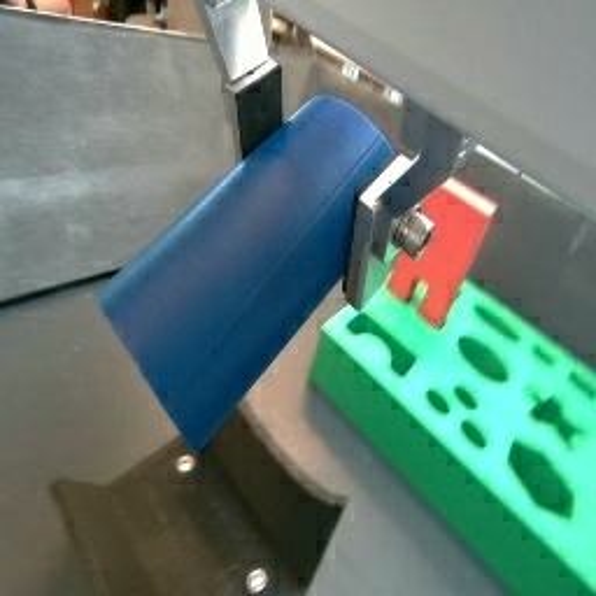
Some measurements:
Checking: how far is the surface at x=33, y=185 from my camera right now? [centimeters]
The surface at x=33, y=185 sits about 33.4 centimeters away.

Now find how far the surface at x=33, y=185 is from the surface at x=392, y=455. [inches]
I get 14.6 inches.

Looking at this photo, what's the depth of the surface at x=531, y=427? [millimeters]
It's 311 millimeters away.

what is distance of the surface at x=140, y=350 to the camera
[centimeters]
It's about 10.7 centimeters away.

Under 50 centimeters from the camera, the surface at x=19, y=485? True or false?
true

